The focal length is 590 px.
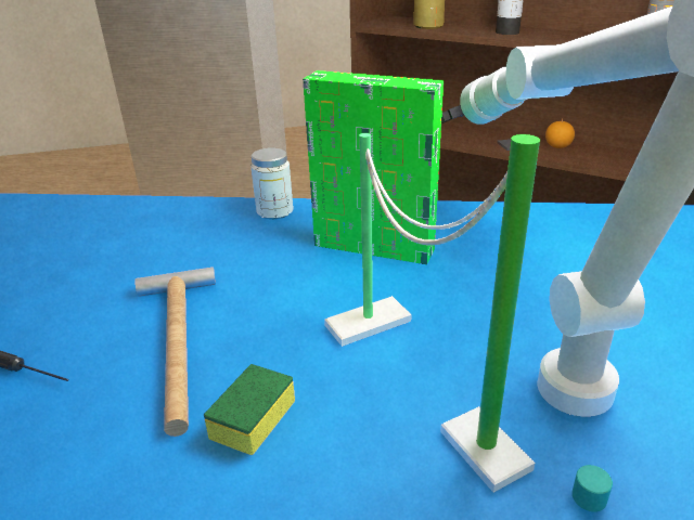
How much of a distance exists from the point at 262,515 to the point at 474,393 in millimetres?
272

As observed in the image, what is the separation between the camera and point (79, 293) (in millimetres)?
895

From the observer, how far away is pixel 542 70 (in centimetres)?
70.1

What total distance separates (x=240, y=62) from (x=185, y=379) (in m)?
1.625

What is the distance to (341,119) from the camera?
2.817ft

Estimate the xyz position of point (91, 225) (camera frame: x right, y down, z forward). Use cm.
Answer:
(-45.4, -6.1, 108.1)

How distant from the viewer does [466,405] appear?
0.665m

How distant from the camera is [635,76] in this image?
51.8 centimetres

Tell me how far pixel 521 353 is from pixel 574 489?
0.698ft

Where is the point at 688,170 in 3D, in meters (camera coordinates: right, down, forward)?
(0.267, -0.070, 0.444)

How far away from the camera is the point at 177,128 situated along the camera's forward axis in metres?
2.233

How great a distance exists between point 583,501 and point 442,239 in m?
0.279

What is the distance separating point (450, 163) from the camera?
1.839 m

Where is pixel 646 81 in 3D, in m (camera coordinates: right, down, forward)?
(0.761, -0.452, 1.446)

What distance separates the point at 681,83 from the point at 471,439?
386 millimetres

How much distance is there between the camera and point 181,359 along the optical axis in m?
0.721

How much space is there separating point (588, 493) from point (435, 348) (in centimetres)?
26.8

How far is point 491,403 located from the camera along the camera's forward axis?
1.832 ft
